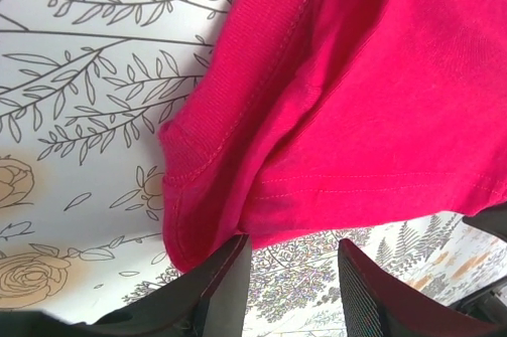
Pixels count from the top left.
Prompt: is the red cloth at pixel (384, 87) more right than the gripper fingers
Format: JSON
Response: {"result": true}

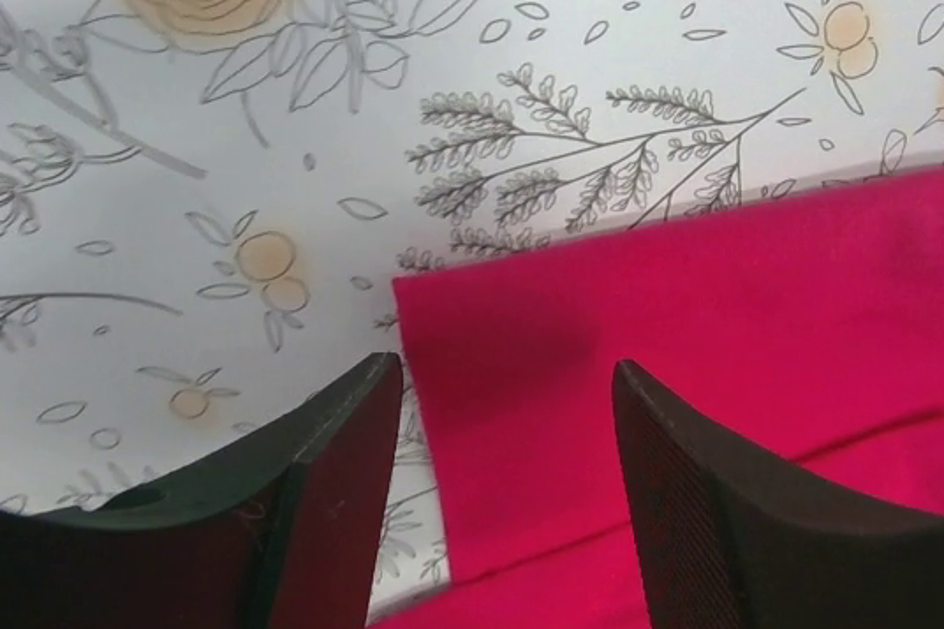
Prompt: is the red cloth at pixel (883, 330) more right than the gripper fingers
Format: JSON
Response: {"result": true}

